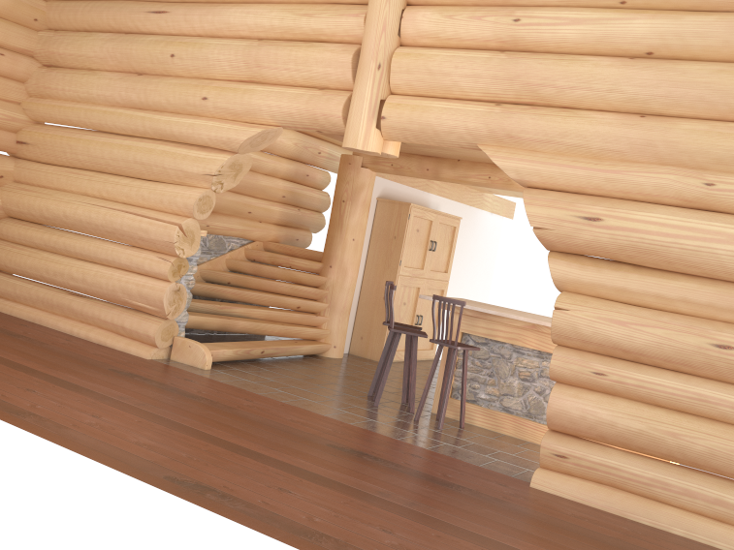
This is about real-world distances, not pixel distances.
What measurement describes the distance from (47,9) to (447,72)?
593 centimetres

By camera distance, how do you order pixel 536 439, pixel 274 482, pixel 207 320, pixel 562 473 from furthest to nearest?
pixel 207 320, pixel 536 439, pixel 562 473, pixel 274 482

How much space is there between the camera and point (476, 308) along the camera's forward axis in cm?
926

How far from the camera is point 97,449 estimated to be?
588 cm

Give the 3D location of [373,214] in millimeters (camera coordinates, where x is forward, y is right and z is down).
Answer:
(13014, 101, -921)

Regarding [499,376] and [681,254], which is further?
[499,376]

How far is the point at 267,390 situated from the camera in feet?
29.7

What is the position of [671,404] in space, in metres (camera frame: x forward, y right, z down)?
(6.78, 2.36, 1.00)

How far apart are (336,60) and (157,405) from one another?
12.3 feet

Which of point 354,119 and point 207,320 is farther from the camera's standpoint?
point 207,320

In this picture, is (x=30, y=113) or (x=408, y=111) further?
(x=30, y=113)

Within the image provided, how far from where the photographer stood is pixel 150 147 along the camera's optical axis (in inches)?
388

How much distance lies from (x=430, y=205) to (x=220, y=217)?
13.3 ft

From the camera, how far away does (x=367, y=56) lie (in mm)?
8240

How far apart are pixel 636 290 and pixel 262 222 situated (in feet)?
22.7

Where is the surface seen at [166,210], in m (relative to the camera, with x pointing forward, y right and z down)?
(9.74, -2.29, -0.74)

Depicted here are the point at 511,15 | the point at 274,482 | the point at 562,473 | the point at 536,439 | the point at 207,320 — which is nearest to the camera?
the point at 274,482

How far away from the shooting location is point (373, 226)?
42.7 feet

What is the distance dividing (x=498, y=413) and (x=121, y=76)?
5866 mm

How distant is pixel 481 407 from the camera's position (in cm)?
933

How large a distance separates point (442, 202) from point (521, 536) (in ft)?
31.5

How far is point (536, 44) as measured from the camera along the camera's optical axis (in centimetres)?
760

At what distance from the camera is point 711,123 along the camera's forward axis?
22.3 feet
